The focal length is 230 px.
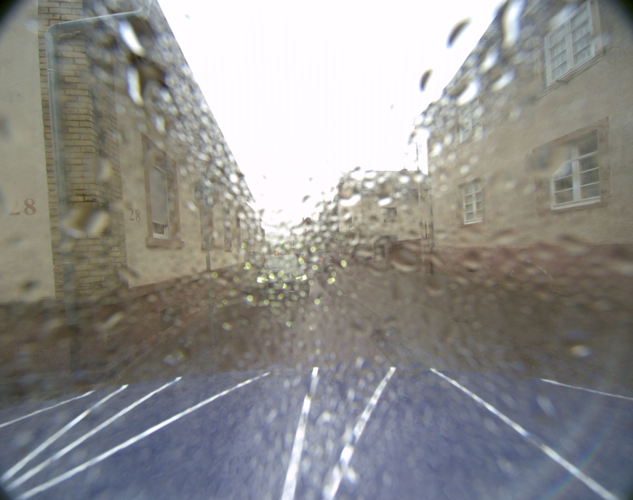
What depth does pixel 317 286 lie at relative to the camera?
1065 centimetres

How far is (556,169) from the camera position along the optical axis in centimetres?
561

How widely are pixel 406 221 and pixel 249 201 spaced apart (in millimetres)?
14437

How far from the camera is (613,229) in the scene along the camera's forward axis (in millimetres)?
4451

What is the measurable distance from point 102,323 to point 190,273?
298 centimetres

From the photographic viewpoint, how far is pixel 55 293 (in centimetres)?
272

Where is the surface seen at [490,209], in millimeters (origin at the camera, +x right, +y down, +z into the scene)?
(5445, -1254, 7159)

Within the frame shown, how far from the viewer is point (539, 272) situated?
579cm

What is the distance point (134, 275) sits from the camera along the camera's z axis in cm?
376

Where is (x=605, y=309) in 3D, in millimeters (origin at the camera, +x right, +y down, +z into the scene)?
(5801, 1201, 4572)

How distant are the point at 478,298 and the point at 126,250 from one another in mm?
8039

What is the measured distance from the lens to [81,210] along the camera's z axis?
2.88 meters

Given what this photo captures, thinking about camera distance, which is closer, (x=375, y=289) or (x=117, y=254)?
(x=117, y=254)

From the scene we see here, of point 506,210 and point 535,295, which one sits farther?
point 506,210

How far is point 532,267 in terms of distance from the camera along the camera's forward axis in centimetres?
595

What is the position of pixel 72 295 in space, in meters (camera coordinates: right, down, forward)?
(-3.03, 0.57, 2.83)

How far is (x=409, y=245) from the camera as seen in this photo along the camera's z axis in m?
12.0

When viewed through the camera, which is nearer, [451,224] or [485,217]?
[485,217]

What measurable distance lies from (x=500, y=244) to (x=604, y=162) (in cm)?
282

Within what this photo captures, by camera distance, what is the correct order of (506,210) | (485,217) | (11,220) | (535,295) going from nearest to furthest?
(11,220), (535,295), (506,210), (485,217)

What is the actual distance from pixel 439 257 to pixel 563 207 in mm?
4347

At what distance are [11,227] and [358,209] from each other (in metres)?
20.6

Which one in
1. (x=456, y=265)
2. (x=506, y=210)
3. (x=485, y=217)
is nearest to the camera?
(x=506, y=210)
